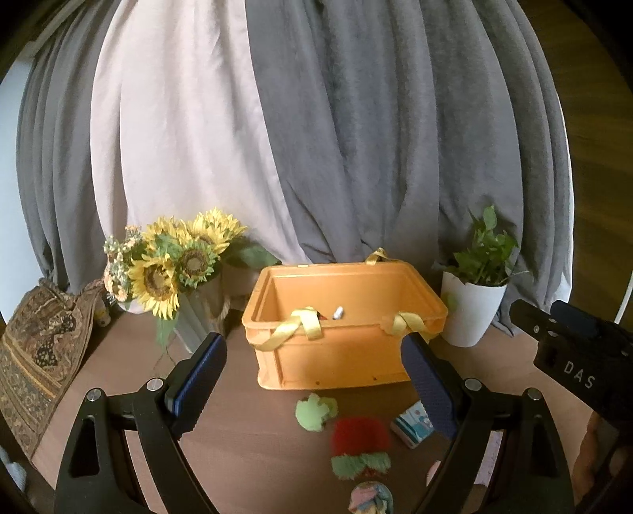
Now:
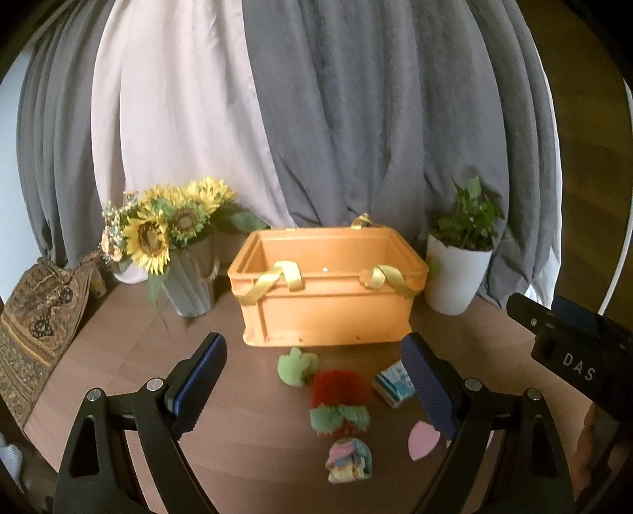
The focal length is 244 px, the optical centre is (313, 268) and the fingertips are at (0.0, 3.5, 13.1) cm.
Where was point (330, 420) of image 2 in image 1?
[353, 467]
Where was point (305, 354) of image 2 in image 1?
[324, 399]
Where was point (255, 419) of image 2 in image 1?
[275, 464]
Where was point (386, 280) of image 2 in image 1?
[406, 326]
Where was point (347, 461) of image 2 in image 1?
[369, 504]
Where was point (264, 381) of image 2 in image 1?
[282, 427]
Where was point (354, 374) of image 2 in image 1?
[374, 421]
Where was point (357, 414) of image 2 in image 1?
[379, 461]
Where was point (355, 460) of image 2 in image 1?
[377, 503]
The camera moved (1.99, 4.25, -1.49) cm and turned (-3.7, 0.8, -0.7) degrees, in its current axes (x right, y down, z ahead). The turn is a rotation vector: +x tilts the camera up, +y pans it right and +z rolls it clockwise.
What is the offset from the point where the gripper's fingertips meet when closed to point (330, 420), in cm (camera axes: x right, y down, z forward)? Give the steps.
Match in image 1: (353, 467)
Lens distortion: too large to triangulate
Depth by eye ≈ 23.2 cm
Right of the camera ≈ 1.9 cm
Down from the camera ≈ 16.7 cm
Offset = (right, down, depth) − fingertips = (1.9, 16.7, 23.2) − (0.0, 3.5, 13.1) = (1.9, 13.2, 10.1) cm
Would the fingertips close on that exact spot? no
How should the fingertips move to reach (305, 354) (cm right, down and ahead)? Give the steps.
Match in image 1: (324, 399)
Lens distortion: too large to triangulate
Depth by eye ≈ 34.9 cm
Right of the camera ≈ -1.2 cm
Down from the camera ≈ 12.7 cm
Offset = (right, down, depth) − fingertips = (-1.2, 12.7, 34.9) − (0.0, 3.5, 13.1) = (-1.2, 9.2, 21.8) cm
Would the fingertips close on that exact spot? no
